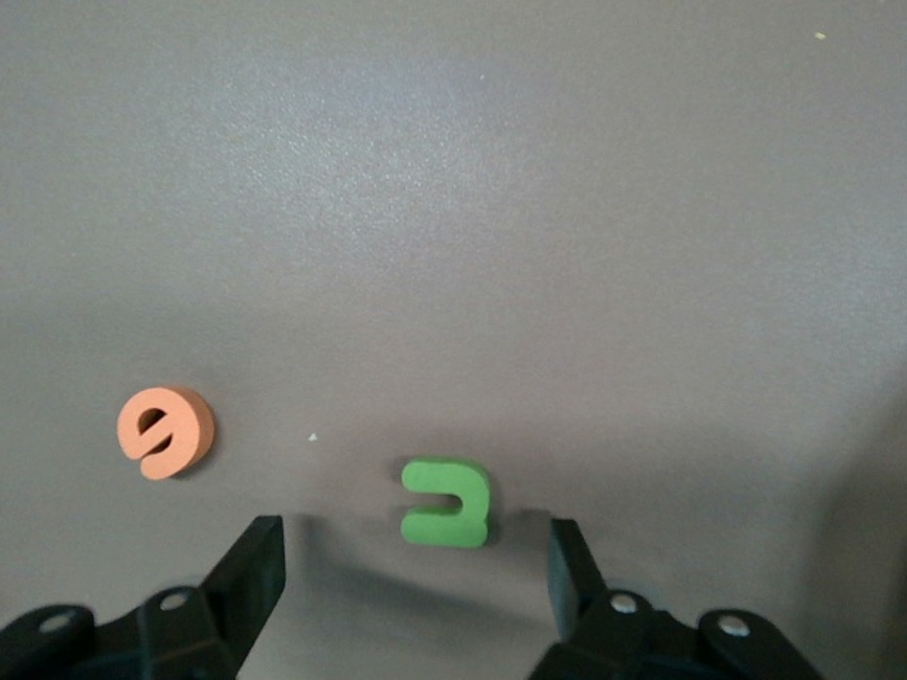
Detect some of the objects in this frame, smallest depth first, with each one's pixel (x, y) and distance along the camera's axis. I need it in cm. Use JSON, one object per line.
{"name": "green foam letter", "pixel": [465, 526], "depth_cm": 15.1}
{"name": "orange foam letter", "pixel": [167, 429], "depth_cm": 16.1}

